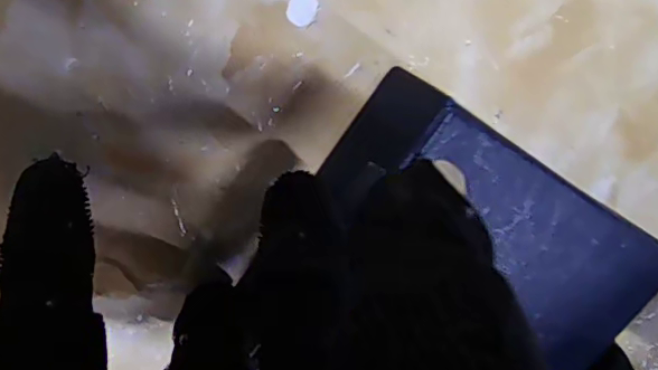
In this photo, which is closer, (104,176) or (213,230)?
(104,176)

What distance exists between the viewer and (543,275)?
0.215m

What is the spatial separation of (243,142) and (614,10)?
0.385ft

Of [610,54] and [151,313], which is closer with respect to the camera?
[151,313]

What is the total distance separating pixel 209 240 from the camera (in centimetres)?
17.1

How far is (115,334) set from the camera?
172 millimetres

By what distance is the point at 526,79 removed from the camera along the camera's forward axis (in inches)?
7.66

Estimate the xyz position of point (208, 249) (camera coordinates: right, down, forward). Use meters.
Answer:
(-0.035, 0.018, 0.173)

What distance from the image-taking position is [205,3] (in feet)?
0.446

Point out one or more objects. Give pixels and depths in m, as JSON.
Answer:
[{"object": "lid", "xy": [537, 236], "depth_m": 0.204}]

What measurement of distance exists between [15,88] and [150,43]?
1.27 inches

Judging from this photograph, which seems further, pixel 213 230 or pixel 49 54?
pixel 213 230

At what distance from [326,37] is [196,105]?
1.45 inches

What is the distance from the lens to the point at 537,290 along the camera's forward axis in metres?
0.217

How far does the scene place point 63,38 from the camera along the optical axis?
124mm

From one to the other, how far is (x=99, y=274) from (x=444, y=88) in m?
0.110

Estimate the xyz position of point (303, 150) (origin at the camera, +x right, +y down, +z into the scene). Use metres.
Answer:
(-0.008, -0.010, 0.170)

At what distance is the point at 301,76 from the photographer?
158 mm
